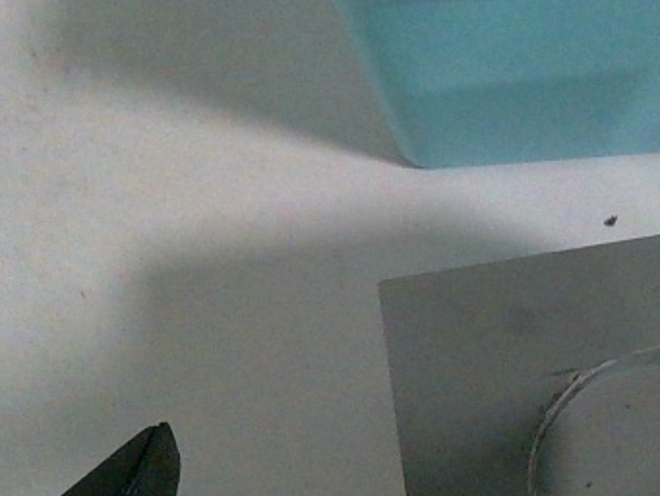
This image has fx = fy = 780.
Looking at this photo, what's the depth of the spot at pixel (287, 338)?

0.219 m

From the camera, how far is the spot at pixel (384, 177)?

0.230 m

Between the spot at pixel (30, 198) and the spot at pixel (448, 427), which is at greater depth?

the spot at pixel (30, 198)

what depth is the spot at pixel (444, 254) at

0.217 m

